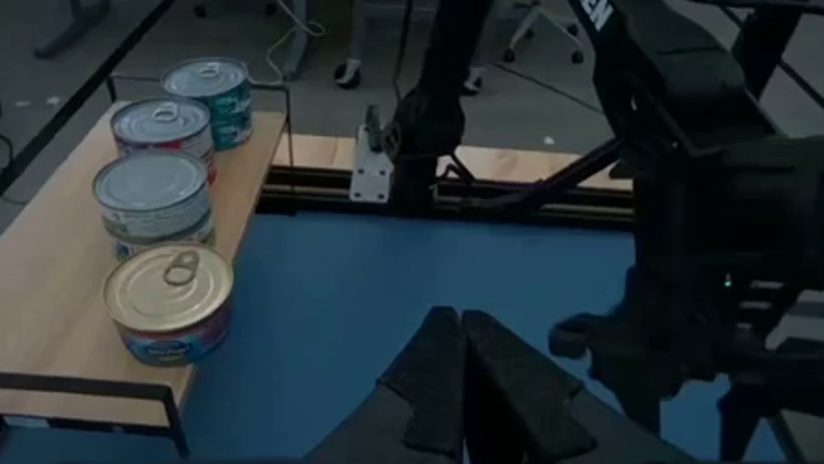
Tell me the width of the lid @ (168, 288) in the real world. Answer in mm. Return JSON.
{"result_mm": 85}
Depth check: which is nearer the camera, the silver-lidded tin @ (208, 78) or the lid @ (168, 288)? Return JSON.
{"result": "lid"}
